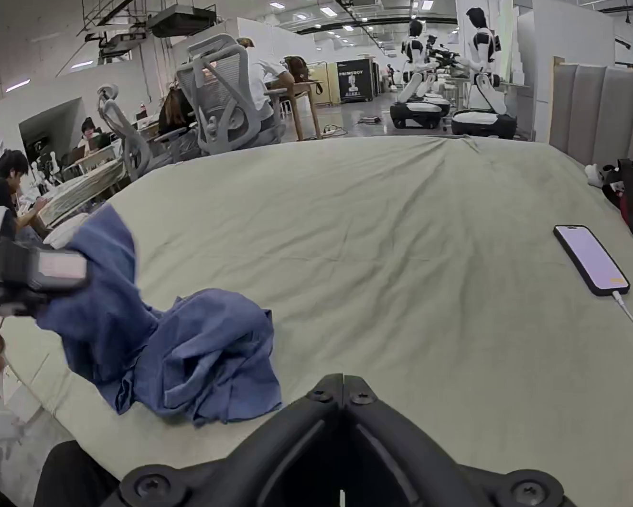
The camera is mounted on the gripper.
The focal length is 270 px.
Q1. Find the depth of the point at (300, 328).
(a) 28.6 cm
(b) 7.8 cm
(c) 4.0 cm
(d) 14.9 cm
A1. a

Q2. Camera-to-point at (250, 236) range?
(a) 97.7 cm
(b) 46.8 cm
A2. b

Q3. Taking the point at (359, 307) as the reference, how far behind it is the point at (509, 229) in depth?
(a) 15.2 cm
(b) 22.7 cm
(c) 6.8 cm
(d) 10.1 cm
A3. c

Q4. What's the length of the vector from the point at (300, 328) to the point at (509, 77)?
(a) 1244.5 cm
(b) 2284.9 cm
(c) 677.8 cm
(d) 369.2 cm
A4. d

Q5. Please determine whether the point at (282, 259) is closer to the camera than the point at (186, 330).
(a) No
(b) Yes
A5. a

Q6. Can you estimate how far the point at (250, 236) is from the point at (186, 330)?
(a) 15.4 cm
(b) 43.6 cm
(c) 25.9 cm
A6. c

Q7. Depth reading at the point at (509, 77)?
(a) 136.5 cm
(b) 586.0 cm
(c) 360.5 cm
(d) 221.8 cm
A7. d

